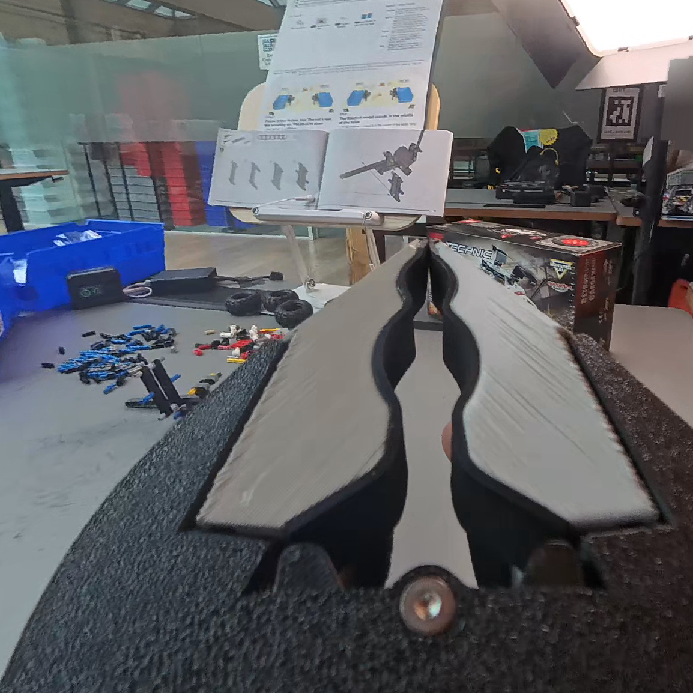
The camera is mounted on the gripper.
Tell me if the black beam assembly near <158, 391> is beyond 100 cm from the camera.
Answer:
no
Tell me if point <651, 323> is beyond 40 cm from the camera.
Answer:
yes
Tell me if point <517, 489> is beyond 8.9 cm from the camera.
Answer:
no
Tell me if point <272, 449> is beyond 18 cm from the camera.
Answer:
no
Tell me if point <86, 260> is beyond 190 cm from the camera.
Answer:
no
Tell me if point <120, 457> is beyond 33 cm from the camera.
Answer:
yes
